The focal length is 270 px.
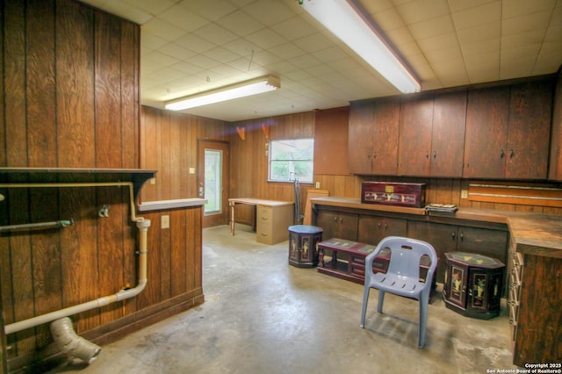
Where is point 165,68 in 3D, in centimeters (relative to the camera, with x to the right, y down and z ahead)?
(-140, -144, 331)

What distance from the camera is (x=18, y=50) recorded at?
1783 mm

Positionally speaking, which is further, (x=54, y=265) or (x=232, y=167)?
(x=232, y=167)

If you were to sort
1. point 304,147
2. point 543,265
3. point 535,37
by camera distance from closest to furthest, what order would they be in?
1. point 543,265
2. point 535,37
3. point 304,147

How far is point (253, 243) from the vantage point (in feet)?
17.3

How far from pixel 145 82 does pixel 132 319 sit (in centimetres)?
309

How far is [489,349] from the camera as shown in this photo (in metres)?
2.23

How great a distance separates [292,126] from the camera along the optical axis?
18.9ft

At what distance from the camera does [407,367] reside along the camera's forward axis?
2.01m

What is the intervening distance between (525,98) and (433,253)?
244cm

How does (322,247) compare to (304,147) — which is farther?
(304,147)

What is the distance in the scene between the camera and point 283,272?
3.82 meters

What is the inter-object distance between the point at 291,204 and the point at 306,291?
2.47 m

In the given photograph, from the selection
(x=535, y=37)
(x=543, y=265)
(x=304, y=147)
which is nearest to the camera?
(x=543, y=265)

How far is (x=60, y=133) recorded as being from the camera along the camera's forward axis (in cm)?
198

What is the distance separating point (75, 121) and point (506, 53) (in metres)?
3.91

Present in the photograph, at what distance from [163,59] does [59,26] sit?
118 centimetres

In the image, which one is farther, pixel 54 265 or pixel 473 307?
pixel 473 307

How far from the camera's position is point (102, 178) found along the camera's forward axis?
2.14 m

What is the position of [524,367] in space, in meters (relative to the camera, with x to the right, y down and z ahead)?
(1.68, 1.25, 1.88)

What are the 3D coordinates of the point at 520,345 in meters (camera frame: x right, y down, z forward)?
(1.65, 1.09, 1.88)

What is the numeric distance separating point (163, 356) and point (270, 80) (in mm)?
3062

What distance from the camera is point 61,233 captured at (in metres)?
2.00
